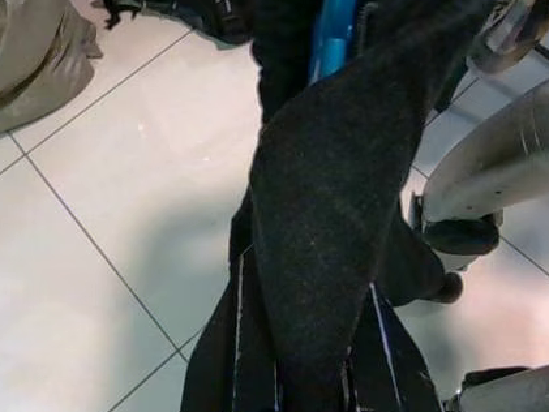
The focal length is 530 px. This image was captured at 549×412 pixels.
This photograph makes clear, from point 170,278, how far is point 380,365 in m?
0.910

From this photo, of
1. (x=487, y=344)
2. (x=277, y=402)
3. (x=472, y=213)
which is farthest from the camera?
(x=487, y=344)

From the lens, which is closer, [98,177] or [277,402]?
[277,402]

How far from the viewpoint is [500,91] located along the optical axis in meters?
1.043

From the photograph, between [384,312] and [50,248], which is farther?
[50,248]

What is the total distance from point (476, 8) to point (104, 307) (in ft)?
3.026

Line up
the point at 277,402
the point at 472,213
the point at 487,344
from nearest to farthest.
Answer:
1. the point at 277,402
2. the point at 472,213
3. the point at 487,344

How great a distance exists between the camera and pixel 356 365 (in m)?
0.072

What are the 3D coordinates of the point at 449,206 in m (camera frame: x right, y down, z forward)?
(0.203, 0.000, 0.622)

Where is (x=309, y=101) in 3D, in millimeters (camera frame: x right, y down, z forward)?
(5, -15, 74)

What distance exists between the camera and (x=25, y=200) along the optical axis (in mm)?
1017

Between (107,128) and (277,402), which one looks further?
(107,128)

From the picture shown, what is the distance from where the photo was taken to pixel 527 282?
0.893 m

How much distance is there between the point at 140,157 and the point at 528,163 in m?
0.759

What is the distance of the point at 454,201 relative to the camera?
605 mm

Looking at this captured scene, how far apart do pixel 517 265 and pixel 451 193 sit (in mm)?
386

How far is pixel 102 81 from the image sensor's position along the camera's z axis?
44.60 inches

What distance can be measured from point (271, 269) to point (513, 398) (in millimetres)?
533

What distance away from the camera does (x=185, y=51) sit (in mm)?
1165

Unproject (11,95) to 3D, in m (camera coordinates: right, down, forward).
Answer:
(-0.515, -0.216, 1.009)

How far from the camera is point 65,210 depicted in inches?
39.75

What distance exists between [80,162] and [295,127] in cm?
105.8

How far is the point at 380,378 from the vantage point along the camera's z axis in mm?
71
